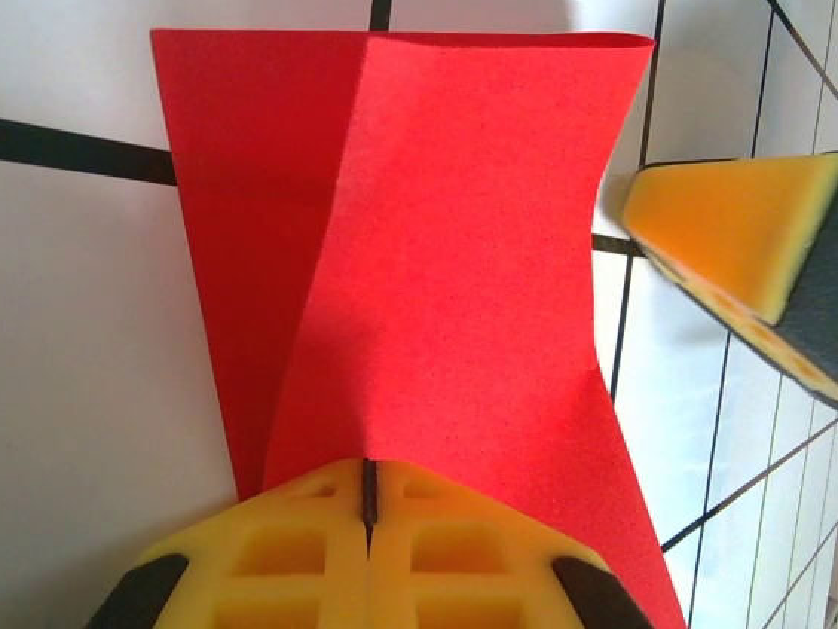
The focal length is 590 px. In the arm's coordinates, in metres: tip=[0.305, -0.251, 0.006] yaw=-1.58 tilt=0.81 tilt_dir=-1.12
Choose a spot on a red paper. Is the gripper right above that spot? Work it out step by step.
Red paper: pixel (367, 265)
Spot straight below the gripper: (355, 482)
Offset right in the picture ~ -0.003 m
Offset up in the picture ~ 0.036 m
Picture right, in the arm's axes = (cos(yaw), sin(yaw)) = (cos(-1.58), sin(-1.58)) = (-0.009, -1.000)
Picture up, in the arm's axes = (-sin(yaw), cos(yaw)) = (1.000, -0.009)
Move = offset right * picture right + offset up * picture up = -0.003 * (-0.009, -1.000) + 0.036 * (1.000, -0.009) = (0.036, 0.003) m
New position = tip + move = (0.305, -0.251) + (0.036, 0.003) = (0.341, -0.248) m
Length of the move = sqrt(0.036**2 + 0.003**2) = 0.036 m
Lined up (within 0.02 m)? 0.036 >= 0.02, so no
